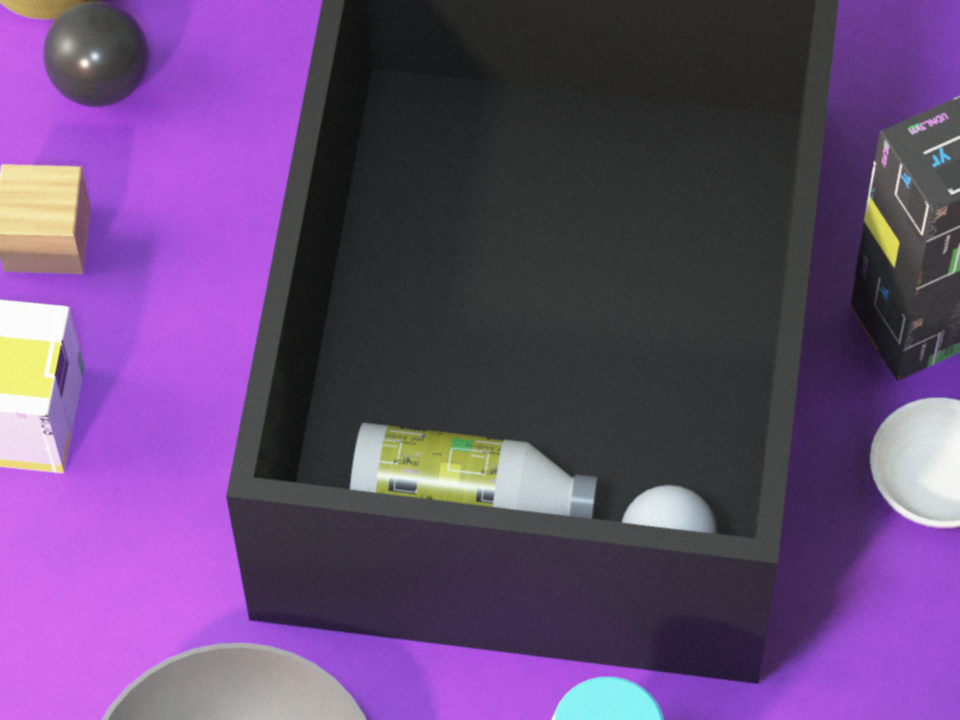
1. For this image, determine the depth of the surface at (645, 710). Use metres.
approximately 1.78 meters
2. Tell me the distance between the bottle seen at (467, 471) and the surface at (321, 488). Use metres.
approximately 0.15 meters
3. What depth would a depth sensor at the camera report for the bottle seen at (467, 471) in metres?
approximately 1.94 meters
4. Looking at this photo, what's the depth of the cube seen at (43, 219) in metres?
approximately 2.04 meters
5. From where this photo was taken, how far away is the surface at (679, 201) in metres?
approximately 2.09 meters
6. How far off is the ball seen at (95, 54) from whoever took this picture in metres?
approximately 2.08 meters
